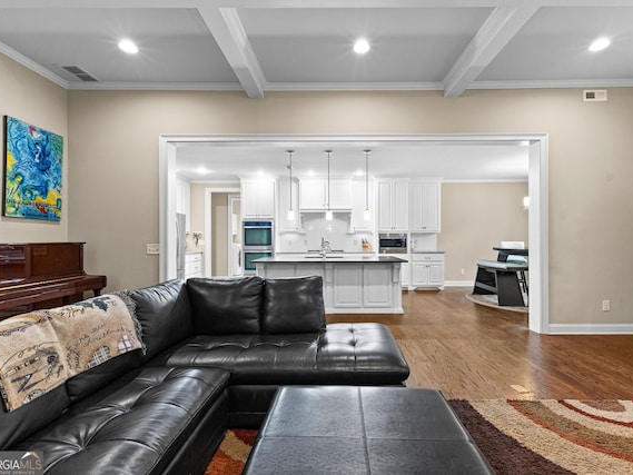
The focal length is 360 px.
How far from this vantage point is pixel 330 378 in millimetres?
2112

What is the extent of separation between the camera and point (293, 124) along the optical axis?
434 centimetres

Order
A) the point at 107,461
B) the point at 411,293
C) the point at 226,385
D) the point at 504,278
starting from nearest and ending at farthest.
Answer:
the point at 107,461, the point at 226,385, the point at 504,278, the point at 411,293

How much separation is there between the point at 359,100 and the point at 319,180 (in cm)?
443

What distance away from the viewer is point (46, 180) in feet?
13.0

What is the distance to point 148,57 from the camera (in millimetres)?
3692

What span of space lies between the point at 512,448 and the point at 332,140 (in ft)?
11.3

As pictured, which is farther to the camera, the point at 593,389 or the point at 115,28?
the point at 115,28

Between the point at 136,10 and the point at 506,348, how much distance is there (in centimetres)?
458

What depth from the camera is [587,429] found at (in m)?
2.08

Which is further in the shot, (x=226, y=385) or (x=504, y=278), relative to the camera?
(x=504, y=278)

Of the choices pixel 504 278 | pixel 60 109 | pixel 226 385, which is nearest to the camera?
pixel 226 385

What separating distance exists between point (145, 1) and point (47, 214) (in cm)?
264

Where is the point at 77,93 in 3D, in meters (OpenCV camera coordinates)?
(-2.80, -1.68, 4.36)

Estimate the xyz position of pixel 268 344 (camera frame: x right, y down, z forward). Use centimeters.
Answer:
(-32, 71, 244)

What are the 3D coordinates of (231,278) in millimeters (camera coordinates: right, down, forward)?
(-683, 334, 2983)

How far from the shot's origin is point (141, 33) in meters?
3.26

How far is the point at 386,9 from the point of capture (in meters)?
2.84

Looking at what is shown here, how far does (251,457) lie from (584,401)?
2.49 metres

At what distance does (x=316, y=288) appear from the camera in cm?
290

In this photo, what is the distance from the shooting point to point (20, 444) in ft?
4.36

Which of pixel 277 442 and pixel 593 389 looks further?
pixel 593 389

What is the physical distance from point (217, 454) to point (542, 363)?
9.63 ft
